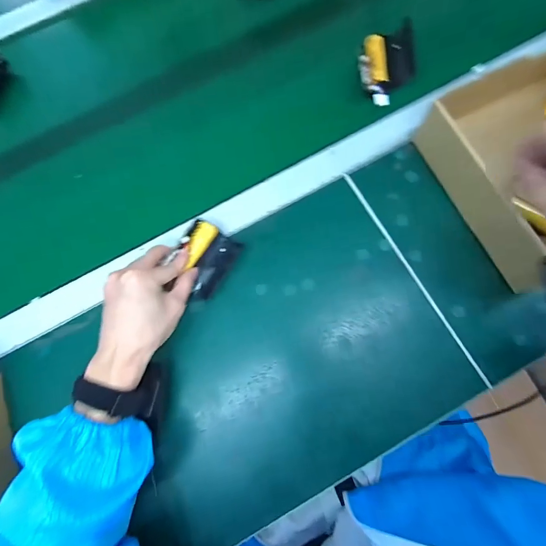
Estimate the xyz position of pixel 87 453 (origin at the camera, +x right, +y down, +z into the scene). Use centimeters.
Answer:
(-14.9, 14.5, 27.6)

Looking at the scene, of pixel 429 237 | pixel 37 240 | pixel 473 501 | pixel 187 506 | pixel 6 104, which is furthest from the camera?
pixel 37 240

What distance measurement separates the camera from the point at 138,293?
1.022ft

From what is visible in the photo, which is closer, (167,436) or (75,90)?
(167,436)

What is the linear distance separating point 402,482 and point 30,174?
25.39 inches

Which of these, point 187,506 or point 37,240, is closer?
point 187,506

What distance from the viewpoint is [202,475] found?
36.8 cm

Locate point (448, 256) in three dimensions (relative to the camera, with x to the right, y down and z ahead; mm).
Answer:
(216, -20, 422)

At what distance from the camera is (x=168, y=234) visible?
1.368 ft

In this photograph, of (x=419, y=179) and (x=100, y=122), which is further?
(x=100, y=122)

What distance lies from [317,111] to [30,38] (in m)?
0.425

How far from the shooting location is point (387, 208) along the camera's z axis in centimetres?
42.8

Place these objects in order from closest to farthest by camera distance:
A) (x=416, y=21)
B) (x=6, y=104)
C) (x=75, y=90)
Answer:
(x=6, y=104) < (x=75, y=90) < (x=416, y=21)

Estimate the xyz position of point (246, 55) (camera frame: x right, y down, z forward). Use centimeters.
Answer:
(-3.9, -31.9, 50.2)

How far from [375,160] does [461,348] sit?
0.248 metres

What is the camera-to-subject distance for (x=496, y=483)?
0.295 meters

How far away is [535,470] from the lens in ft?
2.192

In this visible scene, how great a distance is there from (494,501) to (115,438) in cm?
31.5

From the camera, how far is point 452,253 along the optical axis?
0.421m

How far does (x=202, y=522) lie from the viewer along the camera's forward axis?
1.160 feet

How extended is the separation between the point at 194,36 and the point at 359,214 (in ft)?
1.377

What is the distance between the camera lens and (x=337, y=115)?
1.643ft

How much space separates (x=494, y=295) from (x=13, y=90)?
70.4 centimetres
